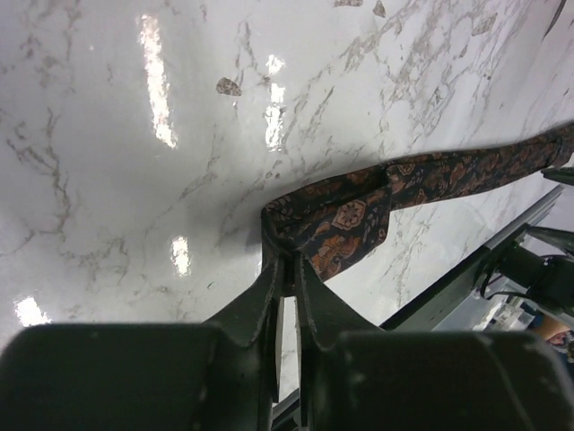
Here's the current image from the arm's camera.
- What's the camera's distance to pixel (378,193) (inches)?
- 8 inches
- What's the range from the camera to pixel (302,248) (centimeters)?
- 16 centimeters
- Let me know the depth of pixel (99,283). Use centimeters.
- 13 centimeters
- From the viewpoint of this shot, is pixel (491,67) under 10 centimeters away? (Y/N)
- N
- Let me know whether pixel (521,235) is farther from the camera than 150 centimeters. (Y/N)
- N
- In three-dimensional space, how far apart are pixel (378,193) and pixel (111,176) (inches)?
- 5 inches
